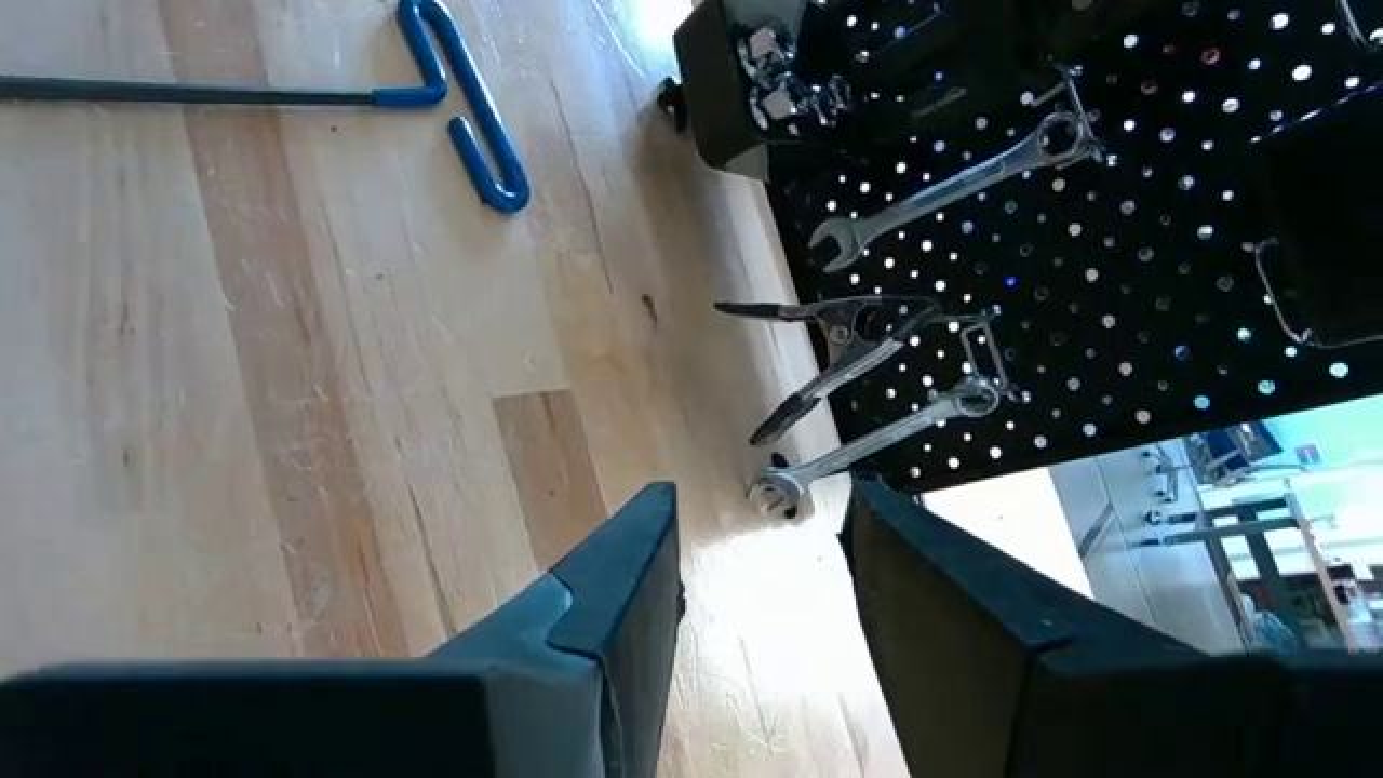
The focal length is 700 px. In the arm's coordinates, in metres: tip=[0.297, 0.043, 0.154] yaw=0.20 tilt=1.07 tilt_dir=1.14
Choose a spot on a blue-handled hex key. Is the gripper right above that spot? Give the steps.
Blue-handled hex key: pixel (65, 87)
Spot straight below the gripper: (338, 608)
Offset right in the picture ≈ -0.105 m
Offset up in the picture ≈ 0.135 m
Picture right, in the arm's axes = (cos(yaw), sin(yaw)) = (cos(0.20), sin(0.20)) = (0.980, 0.199)
Picture up, in the arm's axes = (-sin(yaw), cos(yaw)) = (-0.199, 0.980)
Move = offset right × picture right + offset up × picture up = -0.105 × (0.980, 0.199) + 0.135 × (-0.199, 0.980) = (-0.130, 0.111) m
New position = tip + move = (0.297, 0.043) + (-0.130, 0.111) = (0.167, 0.154) m
Length of the move = √((-0.130)² + 0.111²) = 0.171 m
Lined up (within 0.02 m)? 0.171 ≥ 0.02, so no
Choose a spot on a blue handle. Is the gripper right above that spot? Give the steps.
Blue handle: pixel (502, 197)
Spot straight below the gripper: (338, 608)
Offset right in the picture ≈ 0.033 m
Offset up in the picture ≈ 0.181 m
Picture right, in the arm's axes = (cos(yaw), sin(yaw)) = (cos(0.20), sin(0.20)) = (0.980, 0.199)
Picture up, in the arm's axes = (-sin(yaw), cos(yaw)) = (-0.199, 0.980)
Move = offset right × picture right + offset up × picture up = 0.033 × (0.980, 0.199) + 0.181 × (-0.199, 0.980) = (-0.004, 0.184) m
New position = tip + move = (0.297, 0.043) + (-0.004, 0.184) = (0.293, 0.227) m
Length of the move = √((-0.004)² + 0.184²) = 0.184 m
Lined up (within 0.02 m)? 0.184 ≥ 0.02, so no
